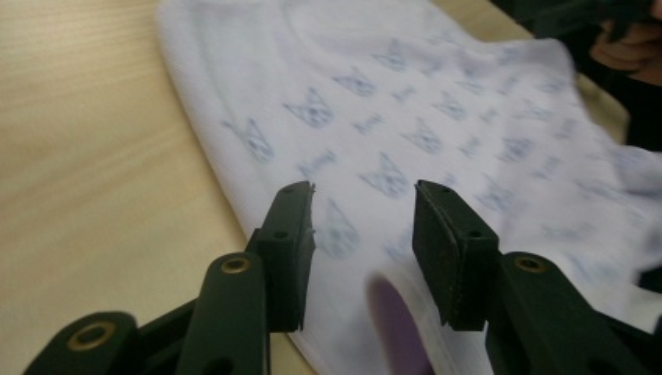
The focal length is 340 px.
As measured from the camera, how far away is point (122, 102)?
165 mm

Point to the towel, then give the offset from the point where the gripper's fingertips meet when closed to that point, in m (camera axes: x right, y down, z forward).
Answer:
(391, 100), offset (0.033, -0.069, 0.126)

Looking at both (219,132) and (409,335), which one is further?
(219,132)

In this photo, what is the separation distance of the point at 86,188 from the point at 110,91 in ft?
0.184

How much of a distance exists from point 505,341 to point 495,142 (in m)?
0.222

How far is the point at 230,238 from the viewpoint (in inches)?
5.79

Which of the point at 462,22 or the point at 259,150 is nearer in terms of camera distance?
the point at 259,150

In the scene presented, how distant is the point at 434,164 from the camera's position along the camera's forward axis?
0.723 ft

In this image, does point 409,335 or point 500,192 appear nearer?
point 409,335

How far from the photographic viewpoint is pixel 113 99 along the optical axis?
0.537ft

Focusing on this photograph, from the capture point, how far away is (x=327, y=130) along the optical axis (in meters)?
0.200

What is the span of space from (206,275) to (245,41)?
18.6 centimetres

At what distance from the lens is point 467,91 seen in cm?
28.2

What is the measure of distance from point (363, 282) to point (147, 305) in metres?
0.087

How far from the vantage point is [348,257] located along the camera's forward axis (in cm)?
16.1

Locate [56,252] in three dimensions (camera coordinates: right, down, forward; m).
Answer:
(-0.099, 0.023, 0.122)

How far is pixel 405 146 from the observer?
220 mm

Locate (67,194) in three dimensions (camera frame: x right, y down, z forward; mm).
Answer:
(-105, 3, 133)
